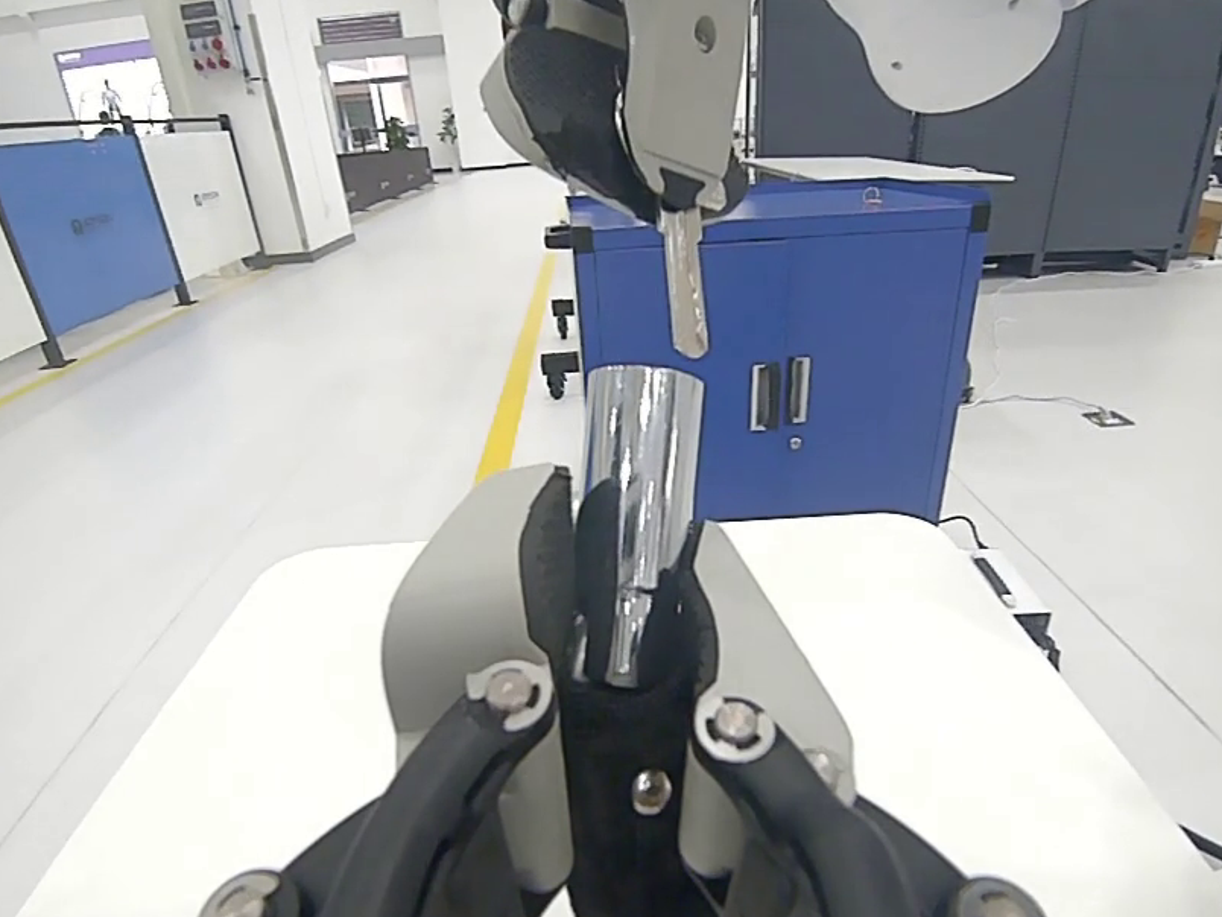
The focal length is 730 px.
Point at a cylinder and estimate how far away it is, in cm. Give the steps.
Location: (646, 414)
Endpoints: (625, 686), (646, 366)
Size in pixels = √((646 - 625)² + (686 - 366)²) = 321 px
True size ≈ 5.0 cm
Distance = focal length · true size / size in pixels = 730 · 5.0 / 321 = 11.4 cm
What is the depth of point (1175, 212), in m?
3.887
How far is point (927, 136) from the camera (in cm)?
364.9
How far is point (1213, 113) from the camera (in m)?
3.662
